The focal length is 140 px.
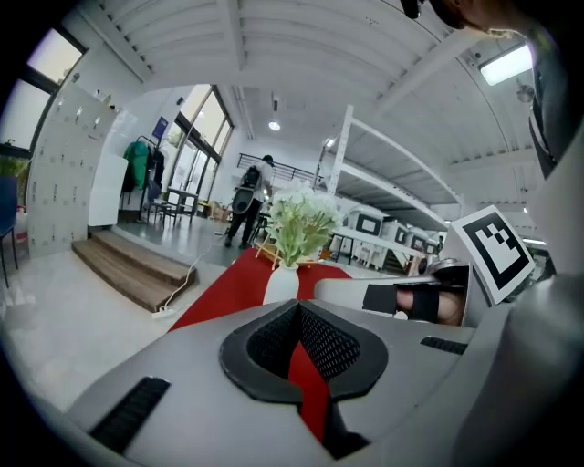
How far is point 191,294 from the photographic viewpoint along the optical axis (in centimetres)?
116.4

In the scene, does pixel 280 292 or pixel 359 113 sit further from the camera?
pixel 359 113

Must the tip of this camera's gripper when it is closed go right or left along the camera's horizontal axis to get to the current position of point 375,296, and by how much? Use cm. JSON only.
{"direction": "right", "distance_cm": 4.7}

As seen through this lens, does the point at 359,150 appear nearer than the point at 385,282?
No

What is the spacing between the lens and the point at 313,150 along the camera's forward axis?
6082 millimetres

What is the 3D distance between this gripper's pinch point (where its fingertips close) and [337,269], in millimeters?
768

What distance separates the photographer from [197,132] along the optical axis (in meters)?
3.13

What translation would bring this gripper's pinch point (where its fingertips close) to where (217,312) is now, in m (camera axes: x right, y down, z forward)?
(-0.161, 0.101, 0.115)

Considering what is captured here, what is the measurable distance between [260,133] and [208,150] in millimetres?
3073

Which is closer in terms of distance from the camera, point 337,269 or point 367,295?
point 367,295

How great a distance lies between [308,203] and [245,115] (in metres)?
6.52

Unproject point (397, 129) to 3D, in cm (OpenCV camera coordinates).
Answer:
(144.0, -148.9, 143.5)

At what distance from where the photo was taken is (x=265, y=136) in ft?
19.26

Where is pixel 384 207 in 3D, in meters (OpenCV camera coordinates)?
(1.028, -0.297, 1.446)

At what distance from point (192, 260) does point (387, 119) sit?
10.285ft

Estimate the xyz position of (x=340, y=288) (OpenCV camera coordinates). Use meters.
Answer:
(0.034, 0.043, 0.099)

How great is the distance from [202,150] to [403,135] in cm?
553.0

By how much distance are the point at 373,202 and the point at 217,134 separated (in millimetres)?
5853

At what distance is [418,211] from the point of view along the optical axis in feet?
3.49

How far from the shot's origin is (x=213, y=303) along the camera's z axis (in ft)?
0.81

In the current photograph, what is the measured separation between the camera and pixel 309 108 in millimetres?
3787

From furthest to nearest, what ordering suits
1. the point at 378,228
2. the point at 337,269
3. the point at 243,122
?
the point at 243,122, the point at 378,228, the point at 337,269

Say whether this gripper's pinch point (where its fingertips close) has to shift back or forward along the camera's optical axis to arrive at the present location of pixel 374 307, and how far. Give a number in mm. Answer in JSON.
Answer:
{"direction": "back", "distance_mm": 30}

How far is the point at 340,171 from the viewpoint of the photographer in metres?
0.87

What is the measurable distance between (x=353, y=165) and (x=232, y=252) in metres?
2.11

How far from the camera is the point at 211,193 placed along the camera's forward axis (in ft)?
16.51

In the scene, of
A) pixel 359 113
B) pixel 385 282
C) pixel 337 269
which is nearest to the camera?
pixel 385 282
